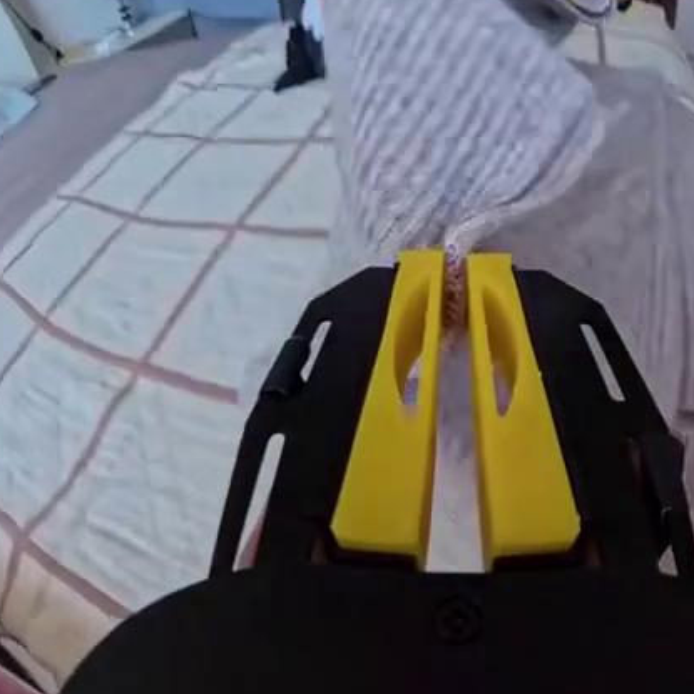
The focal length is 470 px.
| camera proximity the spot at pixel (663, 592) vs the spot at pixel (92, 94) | The spot at pixel (663, 592) |
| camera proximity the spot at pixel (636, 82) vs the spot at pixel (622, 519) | The spot at pixel (622, 519) |
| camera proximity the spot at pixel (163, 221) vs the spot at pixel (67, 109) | The spot at pixel (163, 221) |
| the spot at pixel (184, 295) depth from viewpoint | 48 cm |
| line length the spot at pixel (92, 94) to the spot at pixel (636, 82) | 139 cm |
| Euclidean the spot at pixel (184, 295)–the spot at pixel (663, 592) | 48 cm |
